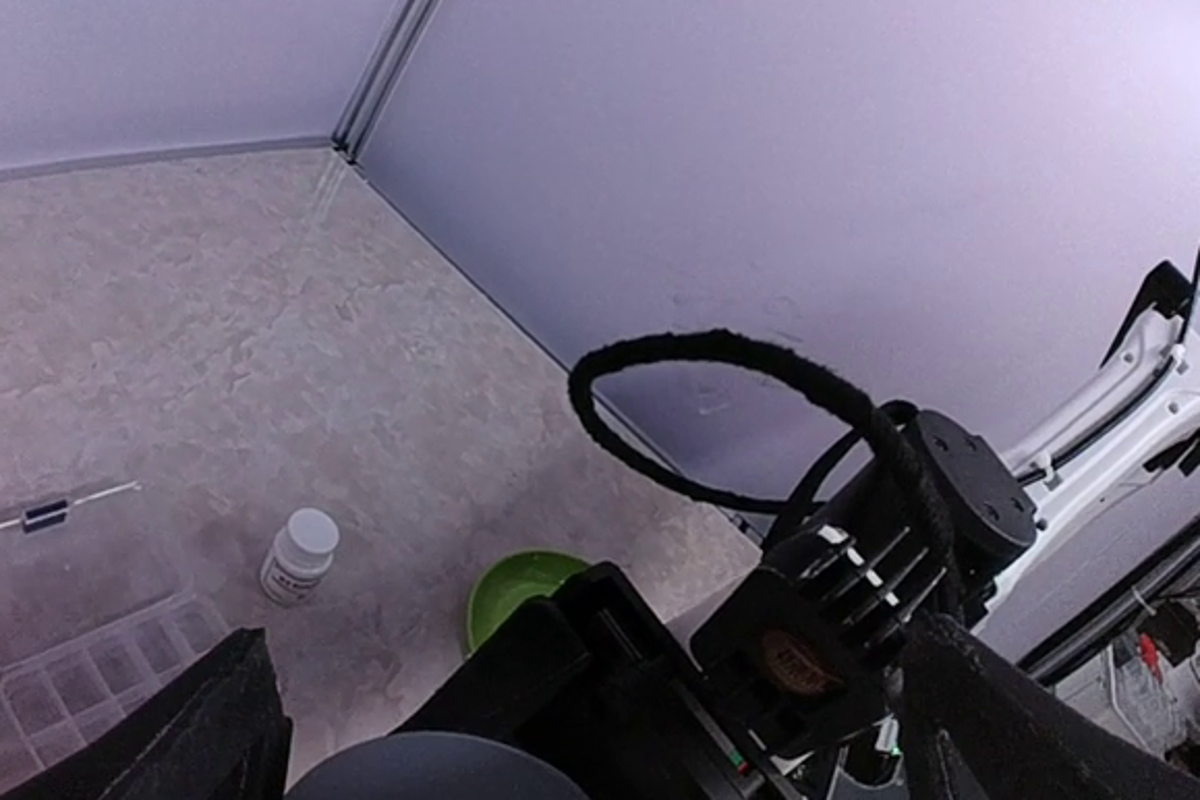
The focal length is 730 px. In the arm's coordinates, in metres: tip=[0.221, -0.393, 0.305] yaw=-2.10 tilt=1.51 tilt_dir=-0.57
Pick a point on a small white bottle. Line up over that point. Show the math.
Small white bottle: at (297, 554)
Where the gripper would land: below the image
Offset right in the image ~ -0.023 m
Offset up in the image ~ 0.181 m
Image right, in the arm's axes = (cos(yaw), sin(yaw)) = (cos(-2.10), sin(-2.10)) = (-0.505, -0.863)
Image up, in the arm's axes = (-sin(yaw), cos(yaw)) = (0.863, -0.505)
Move = offset right * image right + offset up * image up = -0.023 * (-0.505, -0.863) + 0.181 * (0.863, -0.505) = (0.168, -0.072) m
Target = tip + move = (0.221, -0.393) + (0.168, -0.072) = (0.389, -0.465) m
Distance to move = sqrt(0.168**2 + (-0.072)**2) = 0.183 m
Lined up before moving (within 0.02 m)? 0.183 >= 0.02, so no
